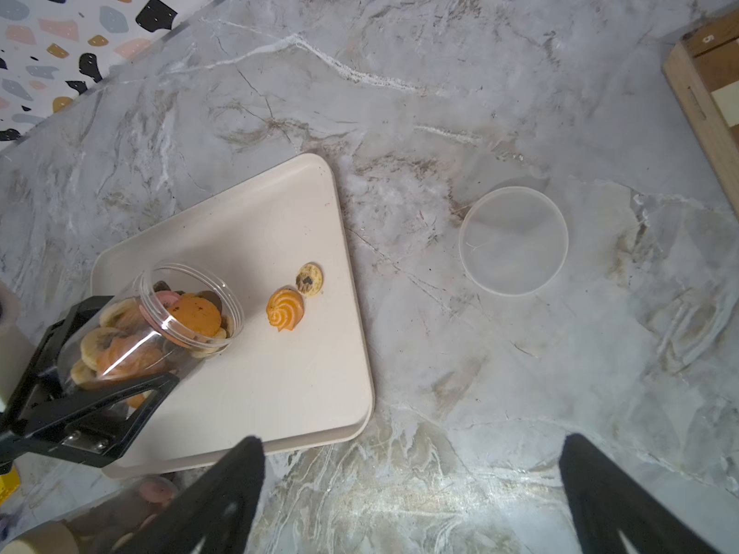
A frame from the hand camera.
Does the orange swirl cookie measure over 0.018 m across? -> Yes
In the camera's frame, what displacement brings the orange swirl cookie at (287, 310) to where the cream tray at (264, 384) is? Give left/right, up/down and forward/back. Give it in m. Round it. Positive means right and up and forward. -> (-0.03, -0.07, 0.01)
